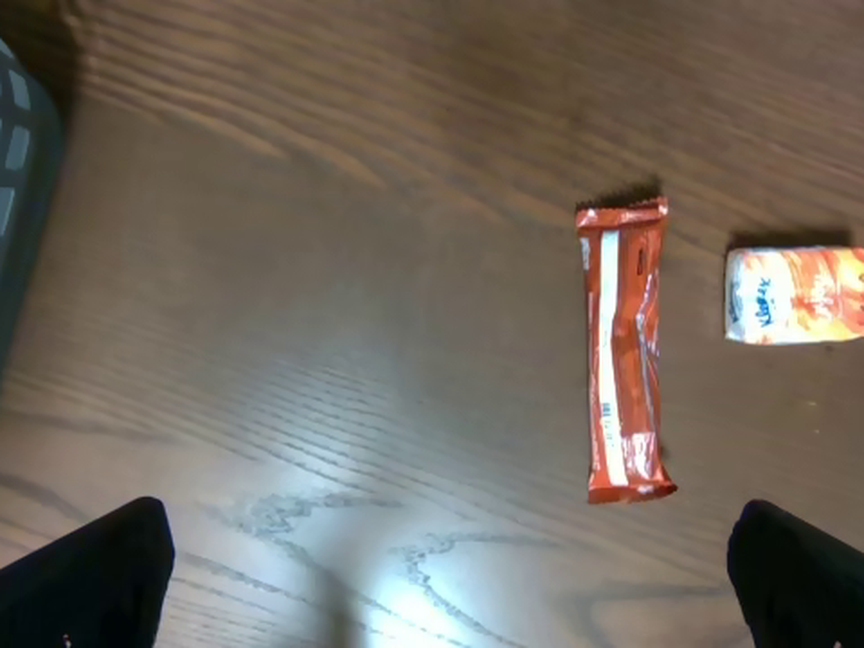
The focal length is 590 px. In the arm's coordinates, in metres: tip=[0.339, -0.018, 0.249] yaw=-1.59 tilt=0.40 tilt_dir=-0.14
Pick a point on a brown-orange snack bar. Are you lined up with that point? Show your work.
Brown-orange snack bar: at (621, 231)
Going straight down, the gripper lands at: (424, 353)
Error right in the picture ≈ 0.115 m
Error up in the picture ≈ 0.074 m
Picture right, in the arm's axes = (cos(yaw), sin(yaw)) = (cos(-1.59), sin(-1.59)) = (-0.019, -1.000)
Picture up, in the arm's axes = (-sin(yaw), cos(yaw)) = (1.000, -0.019)
Move = error right · picture right + error up · picture up = 0.115 · (-0.019, -1.000) + 0.074 · (1.000, -0.019) = (0.072, -0.116) m
Target = tip + move = (0.339, -0.018) + (0.072, -0.116) = (0.411, -0.134) m
Distance to move = √(0.072² + (-0.116)²) = 0.137 m
Lined up (within 0.02 m)? 0.137 ≥ 0.02, so no
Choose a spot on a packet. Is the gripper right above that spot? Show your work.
Packet: at (798, 290)
Going straight down, the gripper lands at: (424, 353)
Error right in the picture ≈ 0.209 m
Error up in the picture ≈ 0.041 m
Picture right, in the arm's axes = (cos(yaw), sin(yaw)) = (cos(-1.59), sin(-1.59)) = (-0.019, -1.000)
Picture up, in the arm's axes = (-sin(yaw), cos(yaw)) = (1.000, -0.019)
Move = error right · picture right + error up · picture up = 0.209 · (-0.019, -1.000) + 0.041 · (1.000, -0.019) = (0.037, -0.210) m
Target = tip + move = (0.339, -0.018) + (0.037, -0.210) = (0.376, -0.228) m
Distance to move = √(0.037² + (-0.210)²) = 0.213 m
Lined up (within 0.02 m)? 0.213 ≥ 0.02, so no
